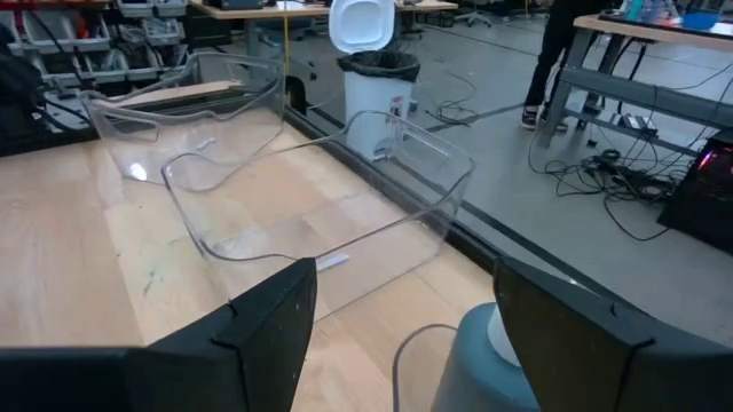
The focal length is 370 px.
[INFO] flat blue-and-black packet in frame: 0
[INFO] sensor-to-grey-blue bottle distance: 0.14 m
